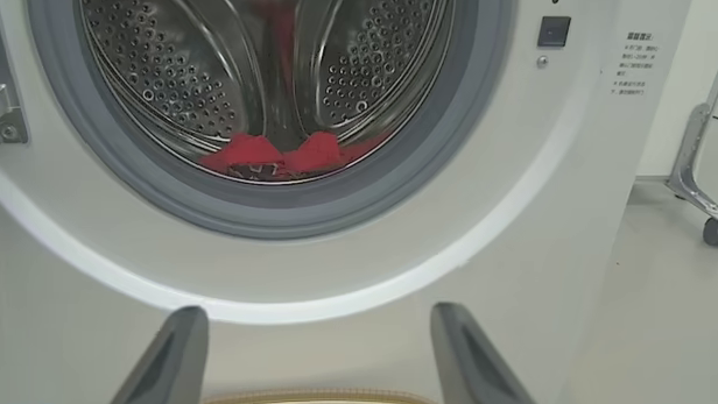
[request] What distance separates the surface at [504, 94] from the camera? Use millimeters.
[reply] I'd say 432 mm.
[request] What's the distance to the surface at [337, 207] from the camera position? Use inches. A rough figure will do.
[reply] About 18 in.
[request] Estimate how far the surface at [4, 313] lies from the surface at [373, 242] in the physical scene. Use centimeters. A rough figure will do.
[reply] It's about 31 cm.
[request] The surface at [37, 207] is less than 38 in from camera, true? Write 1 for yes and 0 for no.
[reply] 1
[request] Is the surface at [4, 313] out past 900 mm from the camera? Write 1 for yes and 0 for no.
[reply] 0
